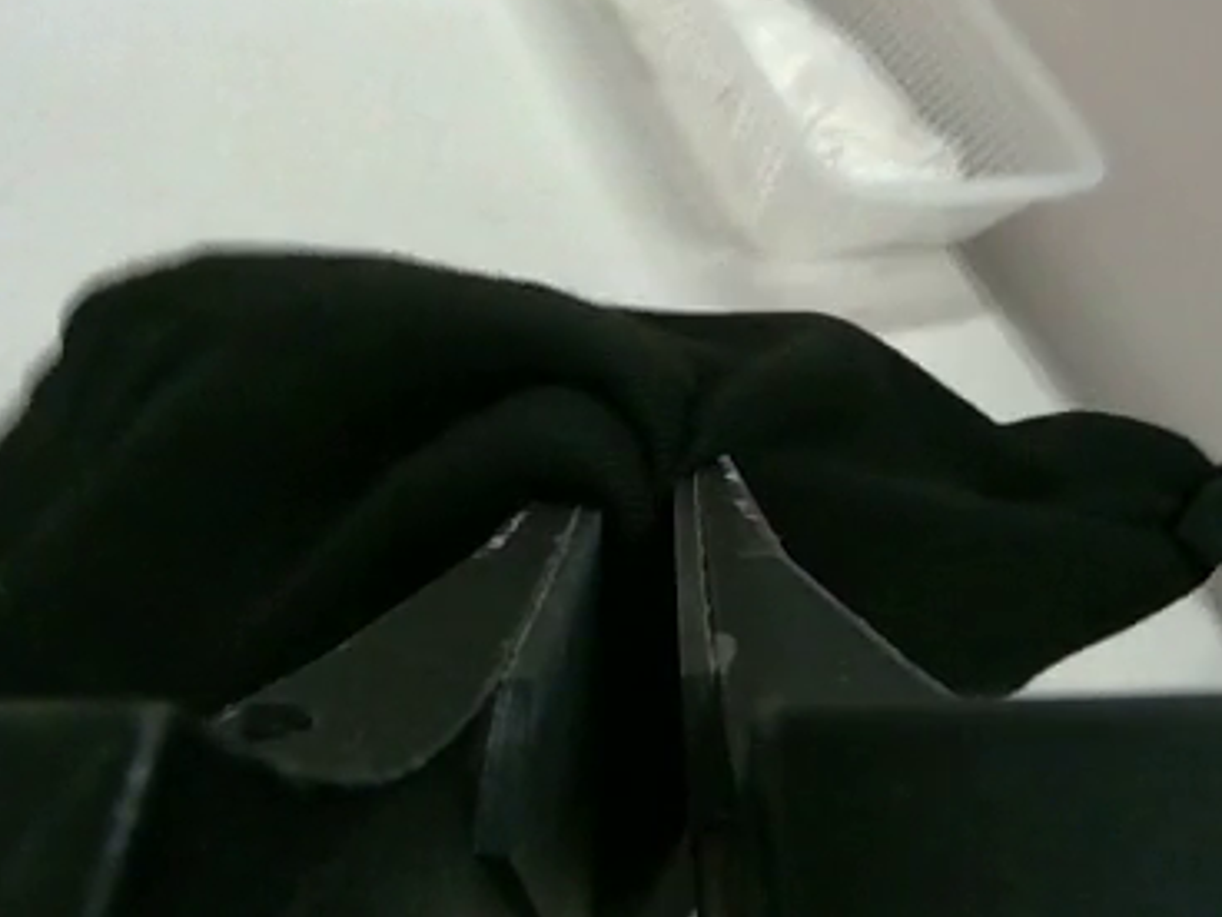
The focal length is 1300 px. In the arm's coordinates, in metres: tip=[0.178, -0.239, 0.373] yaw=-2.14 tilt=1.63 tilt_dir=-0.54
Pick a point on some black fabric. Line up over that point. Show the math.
Black fabric: pixel (263, 443)
Going straight down, the gripper lands at: (644, 481)
Error right in the image: about -0.039 m
Error up in the image: about 0.012 m
Image right, in the arm's axes = (cos(yaw), sin(yaw)) = (cos(-2.14), sin(-2.14)) = (-0.539, -0.842)
Image up, in the arm's axes = (-sin(yaw), cos(yaw)) = (0.842, -0.539)
Move = error right * image right + error up * image up = -0.039 * (-0.539, -0.842) + 0.012 * (0.842, -0.539) = (0.031, 0.026) m
New position = tip + move = (0.178, -0.239) + (0.031, 0.026) = (0.209, -0.213) m
Distance to move = sqrt(0.031^2 + 0.026^2) = 0.040 m
Lined up to begin with (within 0.02 m)? 0.040 >= 0.02, so no
